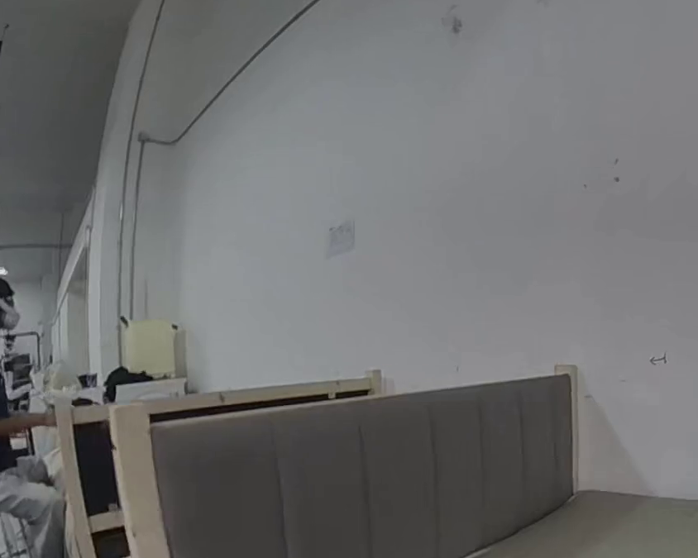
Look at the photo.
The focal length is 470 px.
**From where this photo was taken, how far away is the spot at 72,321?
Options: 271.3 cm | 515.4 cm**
515.4 cm

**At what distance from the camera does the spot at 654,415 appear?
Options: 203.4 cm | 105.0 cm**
105.0 cm

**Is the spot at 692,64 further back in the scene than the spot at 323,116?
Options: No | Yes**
No

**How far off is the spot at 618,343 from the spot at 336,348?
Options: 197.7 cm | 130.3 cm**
130.3 cm

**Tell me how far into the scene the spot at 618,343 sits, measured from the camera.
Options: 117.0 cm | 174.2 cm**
117.0 cm

